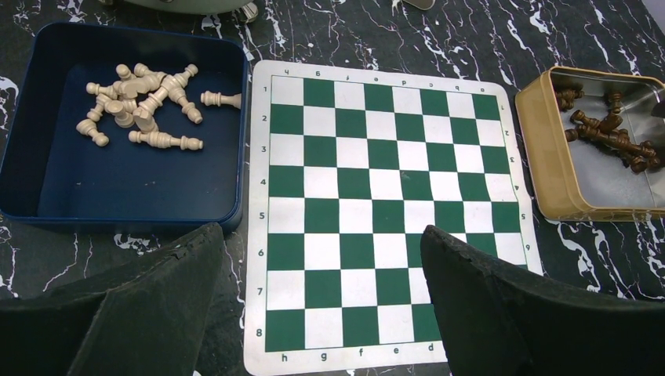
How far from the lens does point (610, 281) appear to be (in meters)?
0.41

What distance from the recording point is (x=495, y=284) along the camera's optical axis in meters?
0.09

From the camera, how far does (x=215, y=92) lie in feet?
1.20

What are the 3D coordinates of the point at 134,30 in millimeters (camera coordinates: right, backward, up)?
(-181, -315, 152)

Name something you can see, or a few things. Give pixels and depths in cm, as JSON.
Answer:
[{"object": "blue tray", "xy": [118, 188], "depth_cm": 32.4}]

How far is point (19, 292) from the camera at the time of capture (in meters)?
0.29

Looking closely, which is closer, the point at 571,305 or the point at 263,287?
the point at 571,305

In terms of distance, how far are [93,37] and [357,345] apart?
390mm

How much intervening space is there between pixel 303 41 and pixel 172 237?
274 mm

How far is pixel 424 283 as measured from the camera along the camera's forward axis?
35.8 cm

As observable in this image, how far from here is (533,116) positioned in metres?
0.42

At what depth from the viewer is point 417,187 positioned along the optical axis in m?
0.39

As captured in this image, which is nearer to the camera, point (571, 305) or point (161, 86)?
point (571, 305)

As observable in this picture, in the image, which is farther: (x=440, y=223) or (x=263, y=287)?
(x=440, y=223)

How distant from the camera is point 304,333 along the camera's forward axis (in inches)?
12.65

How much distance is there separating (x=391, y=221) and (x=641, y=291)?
33.0cm

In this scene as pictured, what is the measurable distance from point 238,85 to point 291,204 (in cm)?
14.5

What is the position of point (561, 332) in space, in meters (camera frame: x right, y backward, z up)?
(0.042, -0.060, -0.025)
